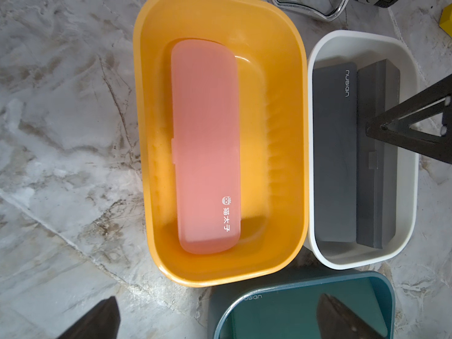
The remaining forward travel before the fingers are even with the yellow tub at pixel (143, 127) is 11 centimeters.
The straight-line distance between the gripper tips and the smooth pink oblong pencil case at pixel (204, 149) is 16 centimeters.
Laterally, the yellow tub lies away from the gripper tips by 6 centimeters left.
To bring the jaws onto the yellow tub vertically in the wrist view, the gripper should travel 6 centimeters up.
